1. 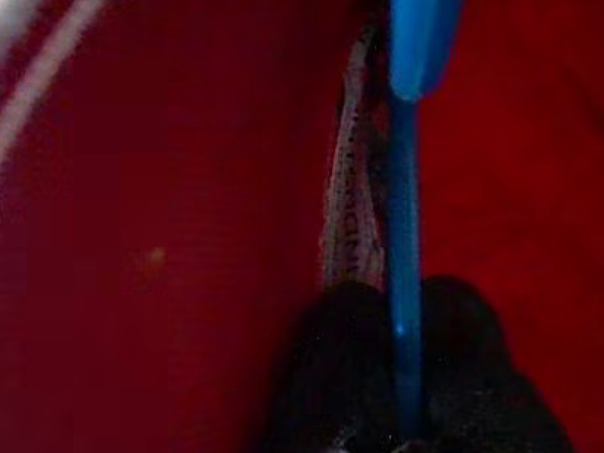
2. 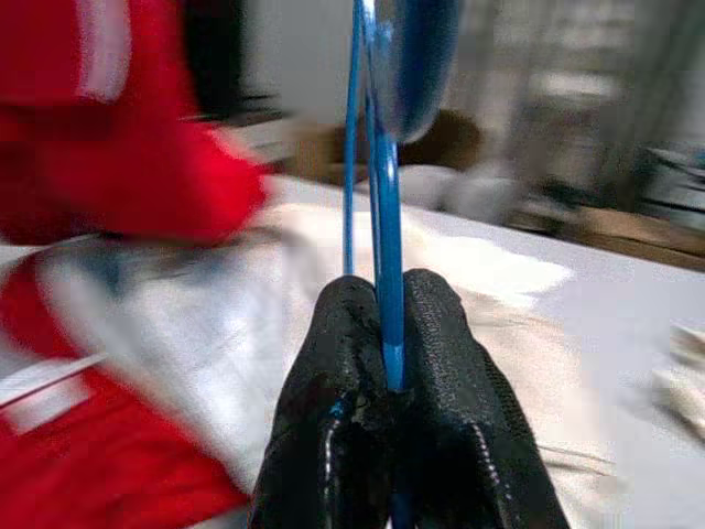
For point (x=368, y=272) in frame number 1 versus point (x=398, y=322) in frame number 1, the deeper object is point (x=368, y=272) in frame number 1.
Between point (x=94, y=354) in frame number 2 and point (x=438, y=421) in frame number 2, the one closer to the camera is point (x=438, y=421) in frame number 2.
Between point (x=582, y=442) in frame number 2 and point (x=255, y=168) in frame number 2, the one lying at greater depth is point (x=255, y=168) in frame number 2.
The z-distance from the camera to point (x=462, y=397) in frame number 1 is 6 centimeters.
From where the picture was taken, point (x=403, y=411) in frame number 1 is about 7 centimeters away.
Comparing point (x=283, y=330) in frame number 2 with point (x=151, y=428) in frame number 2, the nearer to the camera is point (x=151, y=428) in frame number 2.
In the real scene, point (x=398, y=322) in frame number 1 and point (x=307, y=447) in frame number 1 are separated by 2 centimeters, point to point.
